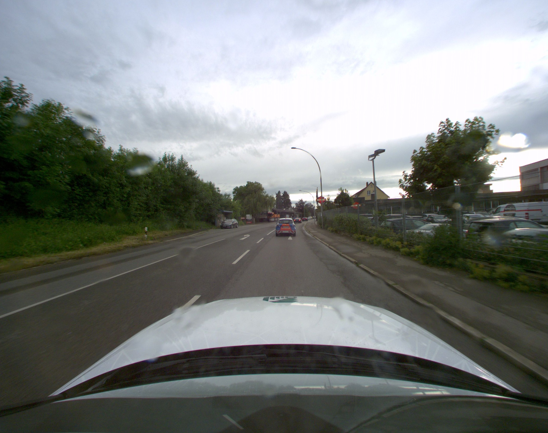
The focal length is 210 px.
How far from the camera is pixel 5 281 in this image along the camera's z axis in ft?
18.6

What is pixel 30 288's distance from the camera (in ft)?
16.4

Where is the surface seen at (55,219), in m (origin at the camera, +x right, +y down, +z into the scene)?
(-12.32, 0.19, 12.01)

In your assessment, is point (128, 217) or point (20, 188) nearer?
point (20, 188)

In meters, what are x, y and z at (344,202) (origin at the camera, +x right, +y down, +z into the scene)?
(9.02, -1.71, 26.45)

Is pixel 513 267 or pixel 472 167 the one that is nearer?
pixel 513 267

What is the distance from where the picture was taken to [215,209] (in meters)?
35.3

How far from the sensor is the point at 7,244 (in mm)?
8267

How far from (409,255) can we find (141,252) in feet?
38.3

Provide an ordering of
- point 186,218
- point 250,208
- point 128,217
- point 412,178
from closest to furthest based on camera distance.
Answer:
point 412,178
point 128,217
point 186,218
point 250,208

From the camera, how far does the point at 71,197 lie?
13072mm

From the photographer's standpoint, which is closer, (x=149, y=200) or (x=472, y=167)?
(x=472, y=167)

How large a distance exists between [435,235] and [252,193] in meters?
70.3

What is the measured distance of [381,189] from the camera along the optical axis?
63.3 m

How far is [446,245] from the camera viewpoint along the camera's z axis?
552cm

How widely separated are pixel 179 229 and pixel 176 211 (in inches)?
90.9

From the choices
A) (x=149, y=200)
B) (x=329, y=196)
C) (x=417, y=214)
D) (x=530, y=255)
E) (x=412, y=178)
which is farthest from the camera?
(x=329, y=196)

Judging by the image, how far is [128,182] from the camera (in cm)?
1716

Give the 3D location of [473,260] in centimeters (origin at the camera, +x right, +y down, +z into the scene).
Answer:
(490, 105, 503)

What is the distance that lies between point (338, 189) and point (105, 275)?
83.6ft

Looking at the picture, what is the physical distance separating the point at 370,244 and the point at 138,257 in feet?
33.9

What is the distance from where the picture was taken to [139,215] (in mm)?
18874

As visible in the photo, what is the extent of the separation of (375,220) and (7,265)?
14465mm
